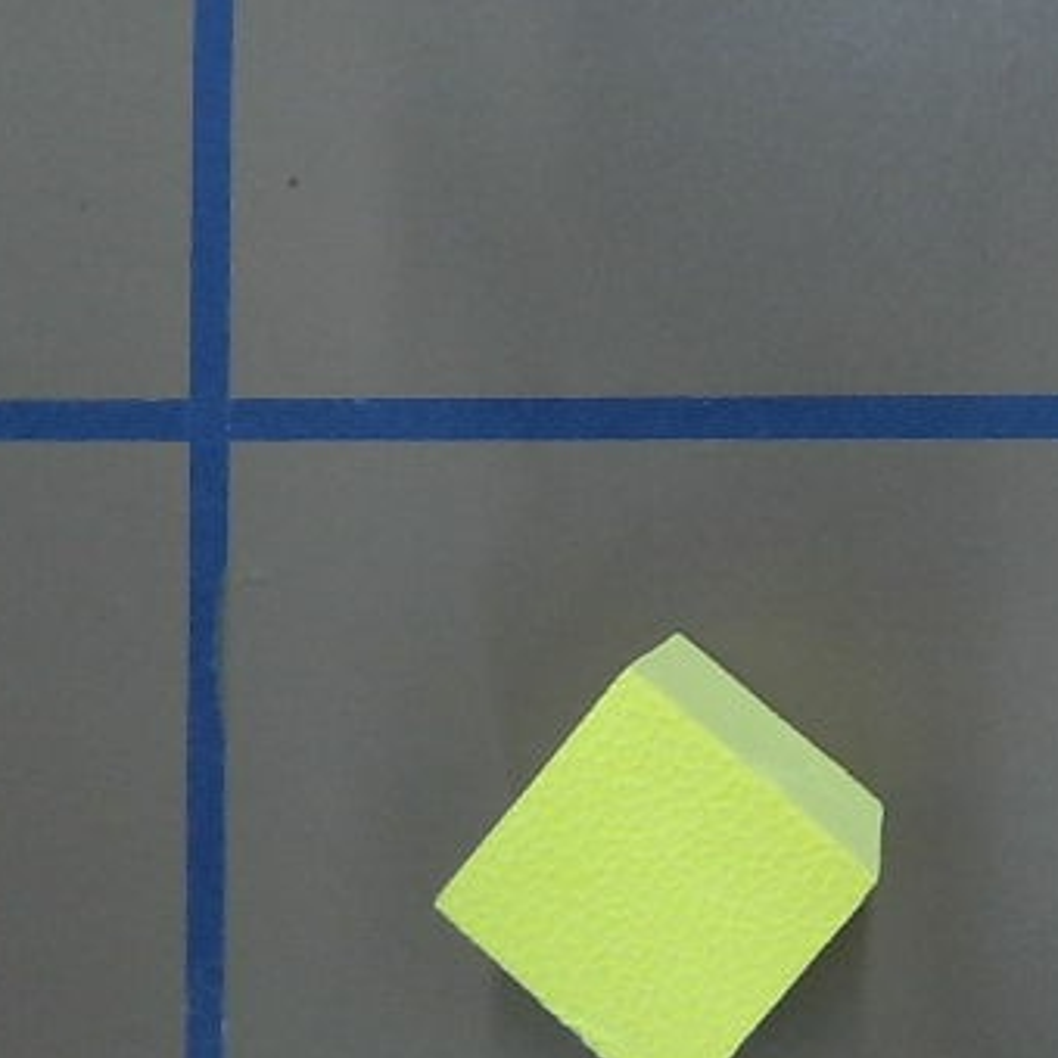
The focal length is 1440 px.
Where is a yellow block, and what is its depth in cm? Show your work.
Position in the image: (686, 854)
Opposite edges: (553, 1010), (790, 730)
Span in the image = √((790 − 553)² + (1010 − 730)²) = 367 px
Actual span ≈ 7.3 cm
Distance = focal length × actual span ÷ span in the image = 1440 × 7.3 ÷ 367 = 28.6 cm
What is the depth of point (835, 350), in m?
0.324
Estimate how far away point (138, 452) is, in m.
0.345
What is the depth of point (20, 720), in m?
0.348
